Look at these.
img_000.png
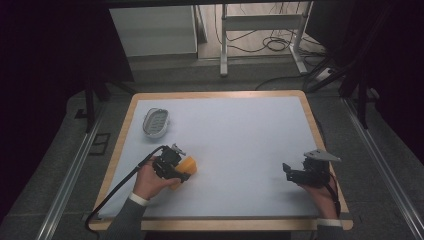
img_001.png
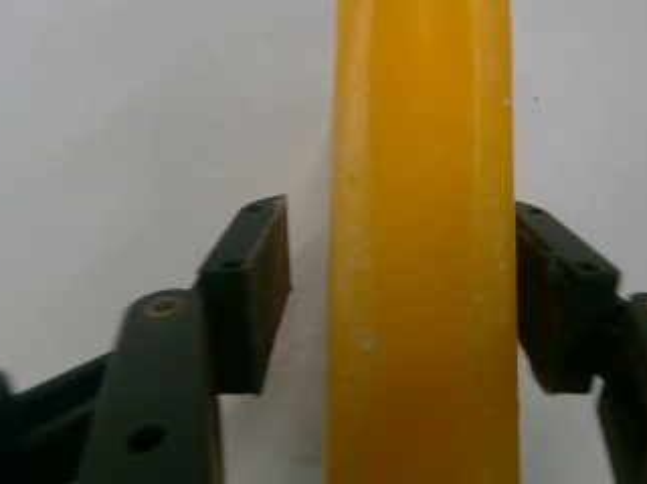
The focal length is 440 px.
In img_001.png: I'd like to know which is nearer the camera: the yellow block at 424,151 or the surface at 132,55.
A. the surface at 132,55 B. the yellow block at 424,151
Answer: B.
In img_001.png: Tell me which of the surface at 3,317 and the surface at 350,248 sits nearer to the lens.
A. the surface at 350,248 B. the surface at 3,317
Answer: A.
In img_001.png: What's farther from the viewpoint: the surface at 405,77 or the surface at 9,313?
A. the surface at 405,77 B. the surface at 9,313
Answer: B.
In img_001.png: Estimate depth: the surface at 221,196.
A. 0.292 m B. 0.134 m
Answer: B.
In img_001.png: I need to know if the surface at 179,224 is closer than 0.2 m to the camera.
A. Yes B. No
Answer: A.
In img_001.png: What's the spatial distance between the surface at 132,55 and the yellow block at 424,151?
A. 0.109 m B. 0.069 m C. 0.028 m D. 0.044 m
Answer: A.
